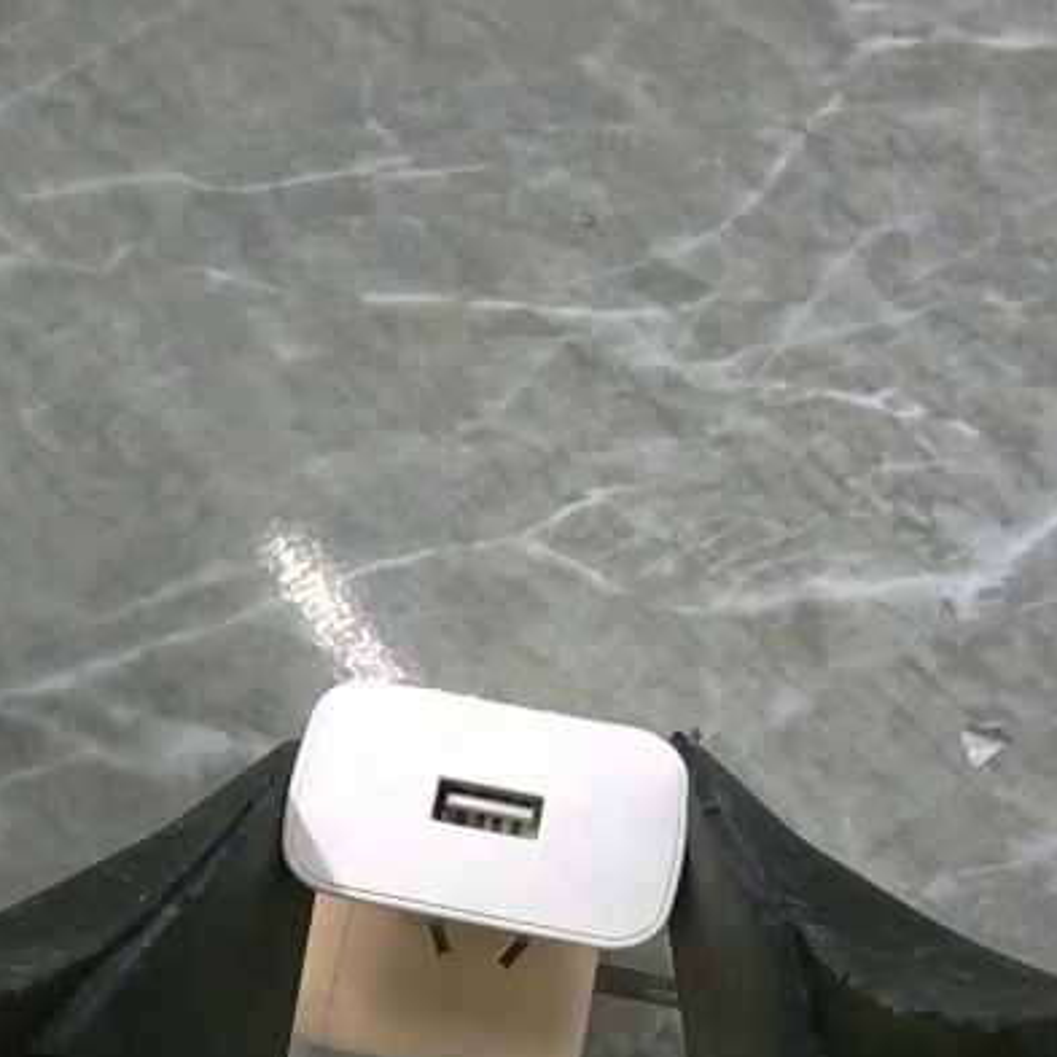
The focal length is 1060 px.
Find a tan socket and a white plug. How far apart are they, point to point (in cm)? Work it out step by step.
Tan socket: pixel (383, 996), depth ≈ 17.4 cm
White plug: pixel (455, 808), depth ≈ 12.4 cm
Difference in the image plane ≈ 4.2 cm
Depth difference = 17.4 - 12.4 = 5.0 cm
Total distance = √(difference in the image plane² + depth difference²) = √(4.2² + 5.0²) = 6.5 cm
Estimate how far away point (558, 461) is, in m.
0.274
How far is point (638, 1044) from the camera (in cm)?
22.7
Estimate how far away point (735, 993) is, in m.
0.097
